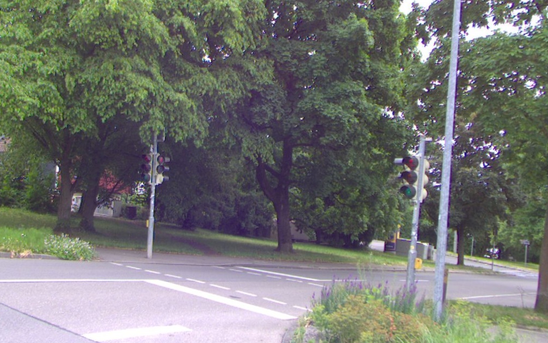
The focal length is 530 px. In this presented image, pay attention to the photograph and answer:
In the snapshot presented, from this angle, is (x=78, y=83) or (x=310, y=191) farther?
(x=310, y=191)

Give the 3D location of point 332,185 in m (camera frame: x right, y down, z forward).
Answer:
(2.69, 0.67, 26.13)

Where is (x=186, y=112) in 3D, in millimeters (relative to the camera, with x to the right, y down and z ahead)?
(-2651, -1708, 15889)

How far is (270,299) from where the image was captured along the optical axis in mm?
10339

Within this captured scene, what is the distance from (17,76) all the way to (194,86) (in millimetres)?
7996

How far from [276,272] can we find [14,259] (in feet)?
27.8

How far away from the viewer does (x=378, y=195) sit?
27658 mm

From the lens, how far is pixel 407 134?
82.6 ft

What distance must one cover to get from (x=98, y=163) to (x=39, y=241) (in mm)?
8269

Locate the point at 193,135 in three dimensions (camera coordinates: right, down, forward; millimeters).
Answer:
(-2518, -1071, 16543)

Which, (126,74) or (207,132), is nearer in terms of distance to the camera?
(126,74)

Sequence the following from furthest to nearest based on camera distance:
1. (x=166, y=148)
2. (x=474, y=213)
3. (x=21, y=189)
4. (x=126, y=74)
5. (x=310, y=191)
1. (x=474, y=213)
2. (x=21, y=189)
3. (x=310, y=191)
4. (x=166, y=148)
5. (x=126, y=74)

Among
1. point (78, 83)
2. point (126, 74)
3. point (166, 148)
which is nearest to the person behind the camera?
point (126, 74)

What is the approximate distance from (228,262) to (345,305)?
11342 mm

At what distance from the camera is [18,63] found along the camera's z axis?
13.1 m

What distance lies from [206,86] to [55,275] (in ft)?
28.5

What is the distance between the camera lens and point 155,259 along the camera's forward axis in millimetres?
15457

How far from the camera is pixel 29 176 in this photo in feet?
99.3

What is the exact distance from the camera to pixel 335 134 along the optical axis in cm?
1971

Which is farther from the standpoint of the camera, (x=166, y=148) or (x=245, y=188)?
(x=245, y=188)

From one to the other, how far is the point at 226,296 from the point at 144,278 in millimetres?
1961

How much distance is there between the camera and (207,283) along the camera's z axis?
11.2m

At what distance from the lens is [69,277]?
919 centimetres
